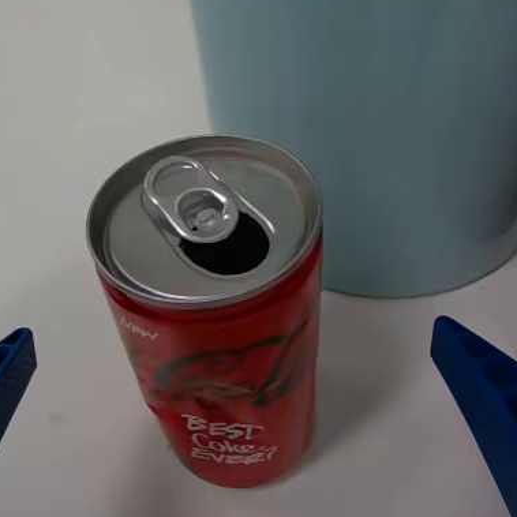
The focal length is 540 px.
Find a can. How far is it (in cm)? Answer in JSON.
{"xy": [212, 278], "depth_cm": 10.8}
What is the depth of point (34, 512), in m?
0.171
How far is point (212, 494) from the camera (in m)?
0.170
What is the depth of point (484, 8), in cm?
13.5
